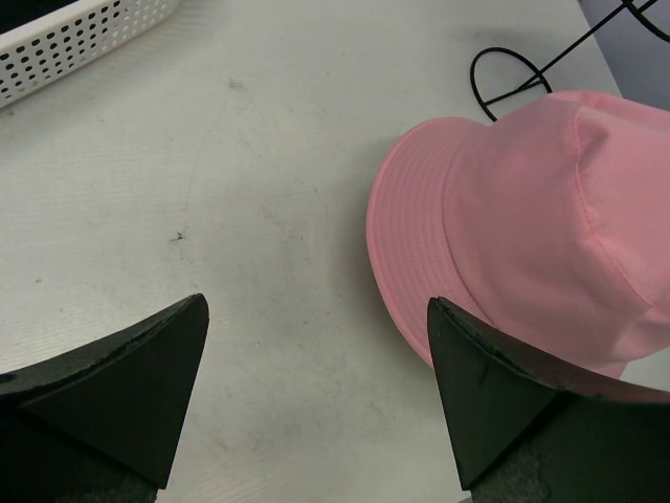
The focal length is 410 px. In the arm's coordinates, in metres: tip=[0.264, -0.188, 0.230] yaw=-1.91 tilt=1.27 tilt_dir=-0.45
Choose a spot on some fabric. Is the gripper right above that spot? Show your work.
Fabric: at (527, 219)
Spot straight below the gripper: (238, 362)
Offset right in the picture ≈ 0.127 m
Offset up in the picture ≈ 0.065 m
Picture right, in the arm's axes = (cos(yaw), sin(yaw)) = (cos(-1.91), sin(-1.91)) = (-0.333, -0.943)
Picture up, in the arm's axes = (-sin(yaw), cos(yaw)) = (0.943, -0.333)
Move = offset right × picture right + offset up × picture up = 0.127 × (-0.333, -0.943) + 0.065 × (0.943, -0.333) = (0.019, -0.141) m
Goal = tip + move = (0.264, -0.188) + (0.019, -0.141) = (0.283, -0.329) m
Length of the move = √(0.019² + (-0.141)²) = 0.142 m
Lined up (within 0.02 m)? 0.142 ≥ 0.02, so no
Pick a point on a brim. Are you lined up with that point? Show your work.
Brim: at (415, 269)
Spot straight below the gripper: (238, 362)
Offset right in the picture ≈ 0.102 m
Offset up in the picture ≈ 0.058 m
Picture right, in the arm's axes = (cos(yaw), sin(yaw)) = (cos(-1.91), sin(-1.91)) = (-0.333, -0.943)
Picture up, in the arm's axes = (-sin(yaw), cos(yaw)) = (0.943, -0.333)
Move = offset right × picture right + offset up × picture up = 0.102 × (-0.333, -0.943) + 0.058 × (0.943, -0.333) = (0.021, -0.115) m
Goal = tip + move = (0.264, -0.188) + (0.021, -0.115) = (0.285, -0.303) m
Length of the move = √(0.021² + (-0.115)²) = 0.117 m
Lined up (within 0.02 m)? 0.117 ≥ 0.02, so no
